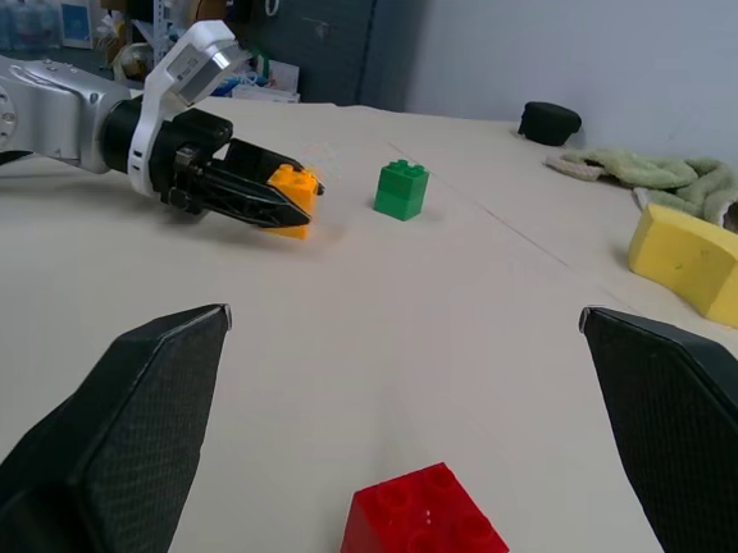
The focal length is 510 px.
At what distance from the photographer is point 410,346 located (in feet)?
0.839

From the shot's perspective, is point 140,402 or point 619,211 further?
point 619,211

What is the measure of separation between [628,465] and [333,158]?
48.0cm

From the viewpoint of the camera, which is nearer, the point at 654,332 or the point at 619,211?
the point at 654,332

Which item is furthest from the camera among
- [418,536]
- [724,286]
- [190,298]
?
[724,286]

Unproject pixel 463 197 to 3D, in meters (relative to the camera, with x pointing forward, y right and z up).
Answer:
(0.488, 0.092, 0.077)

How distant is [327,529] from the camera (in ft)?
0.528

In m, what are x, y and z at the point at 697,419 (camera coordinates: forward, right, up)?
(0.066, 0.044, -0.019)

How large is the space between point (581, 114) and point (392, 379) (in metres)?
0.786

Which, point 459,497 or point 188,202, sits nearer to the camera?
point 459,497

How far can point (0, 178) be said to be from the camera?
13.76 inches

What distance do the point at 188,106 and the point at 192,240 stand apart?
0.267 feet

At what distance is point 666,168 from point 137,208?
0.653m

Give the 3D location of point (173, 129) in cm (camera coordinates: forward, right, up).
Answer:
(30.8, -11.9, 9.0)

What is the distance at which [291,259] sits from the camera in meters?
0.318

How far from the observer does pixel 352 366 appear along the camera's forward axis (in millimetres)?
233

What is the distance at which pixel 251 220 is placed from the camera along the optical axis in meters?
0.314

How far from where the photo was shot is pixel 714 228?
39.1 centimetres

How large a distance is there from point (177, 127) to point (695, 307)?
0.376 m

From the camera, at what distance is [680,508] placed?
0.068 meters

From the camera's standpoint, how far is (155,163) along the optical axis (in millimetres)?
305

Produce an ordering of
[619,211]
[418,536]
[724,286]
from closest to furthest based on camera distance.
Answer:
[418,536] → [724,286] → [619,211]
